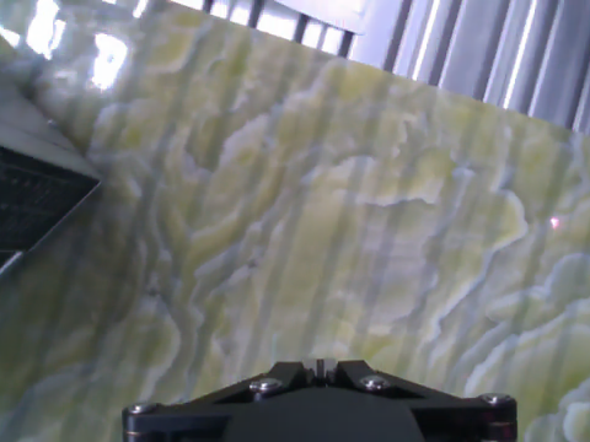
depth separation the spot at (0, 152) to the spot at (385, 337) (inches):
6
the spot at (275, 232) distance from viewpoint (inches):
18
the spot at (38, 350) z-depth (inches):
18
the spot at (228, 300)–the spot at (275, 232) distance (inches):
3
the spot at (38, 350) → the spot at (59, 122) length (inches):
7
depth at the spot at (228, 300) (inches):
18
